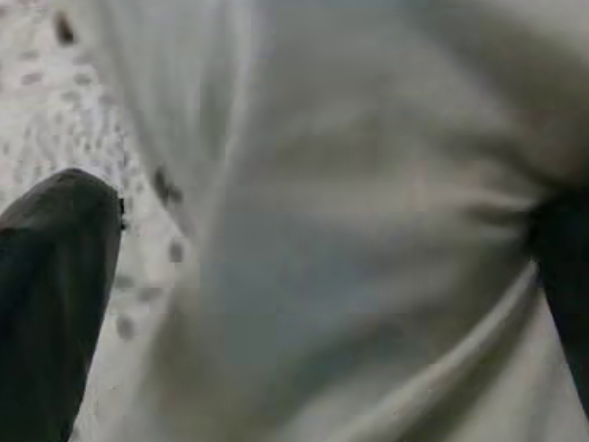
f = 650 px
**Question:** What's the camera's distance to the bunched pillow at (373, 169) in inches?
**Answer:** 3.7 inches

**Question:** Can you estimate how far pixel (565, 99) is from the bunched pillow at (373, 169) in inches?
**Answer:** 1.1 inches

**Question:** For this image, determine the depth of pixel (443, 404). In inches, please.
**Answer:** 4.0 inches

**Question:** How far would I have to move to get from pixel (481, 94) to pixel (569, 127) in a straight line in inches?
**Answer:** 0.5 inches

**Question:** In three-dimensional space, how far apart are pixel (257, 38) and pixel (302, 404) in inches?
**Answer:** 2.2 inches

